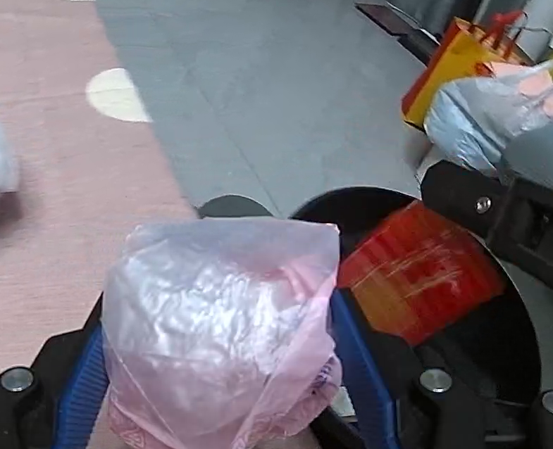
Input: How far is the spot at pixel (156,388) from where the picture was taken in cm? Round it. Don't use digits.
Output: Nine centimetres
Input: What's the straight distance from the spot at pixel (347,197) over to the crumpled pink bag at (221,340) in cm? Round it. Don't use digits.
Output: Twenty-three centimetres
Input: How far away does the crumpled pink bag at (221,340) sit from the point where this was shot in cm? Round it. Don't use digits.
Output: Ten centimetres
